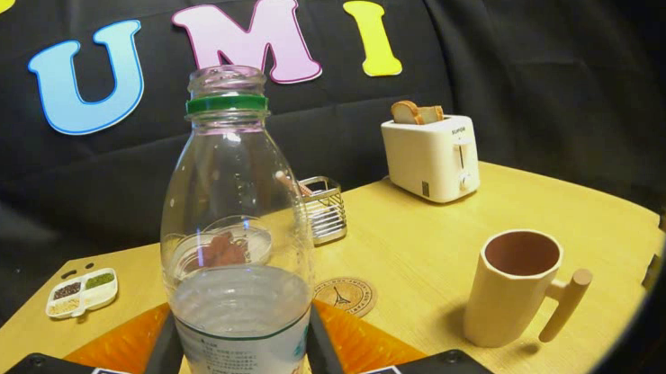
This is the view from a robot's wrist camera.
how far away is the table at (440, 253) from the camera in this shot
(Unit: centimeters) 39.0 cm
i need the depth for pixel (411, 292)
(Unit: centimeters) 31.7 cm
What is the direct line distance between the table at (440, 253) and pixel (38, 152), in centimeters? 83.8 cm
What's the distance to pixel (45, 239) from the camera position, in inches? 18.1 in
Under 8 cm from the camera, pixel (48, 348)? No
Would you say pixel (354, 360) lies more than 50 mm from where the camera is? Yes
